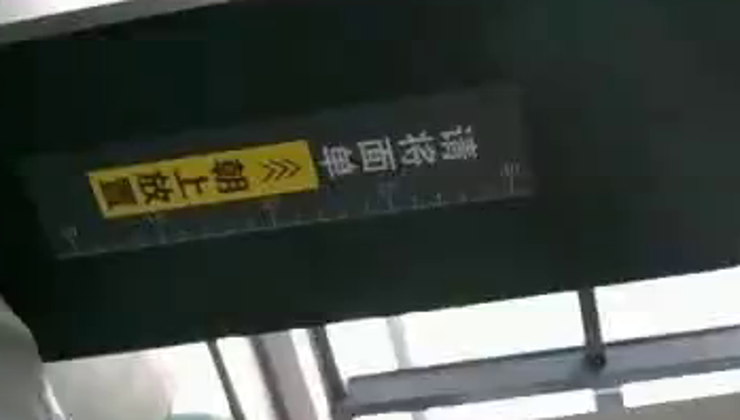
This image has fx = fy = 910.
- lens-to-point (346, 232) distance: 15 inches
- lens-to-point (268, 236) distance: 15 inches
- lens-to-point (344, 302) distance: 16 inches
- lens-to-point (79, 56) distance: 14 inches
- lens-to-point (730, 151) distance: 14 inches
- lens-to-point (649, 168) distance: 14 inches
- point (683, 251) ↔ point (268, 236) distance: 7 inches
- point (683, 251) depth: 14 inches
